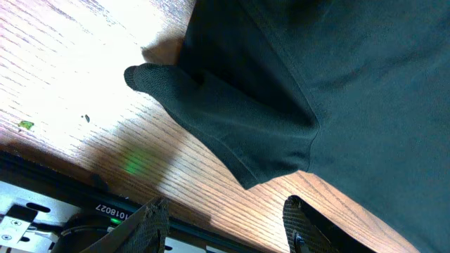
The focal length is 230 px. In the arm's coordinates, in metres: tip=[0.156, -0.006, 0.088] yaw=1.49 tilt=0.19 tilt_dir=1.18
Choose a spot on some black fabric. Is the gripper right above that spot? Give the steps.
Black fabric: pixel (305, 86)
Going straight down, the gripper lands at: (203, 114)
Offset right in the picture ≈ 0.084 m
Offset up in the picture ≈ 0.013 m
Picture right, in the arm's axes = (cos(yaw), sin(yaw)) = (cos(1.49), sin(1.49)) = (0.081, 0.997)
Picture up, in the arm's axes = (-sin(yaw), cos(yaw)) = (-0.997, 0.081)
Move = offset right · picture right + offset up · picture up = 0.084 · (0.081, 0.997) + 0.013 · (-0.997, 0.081) = (-0.006, 0.085) m
Goal = tip + move = (0.156, -0.006) + (-0.006, 0.085) = (0.150, 0.079) m
Length of the move = √((-0.006)² + 0.085²) = 0.085 m
Lined up (within 0.02 m)? 0.085 ≥ 0.02, so no
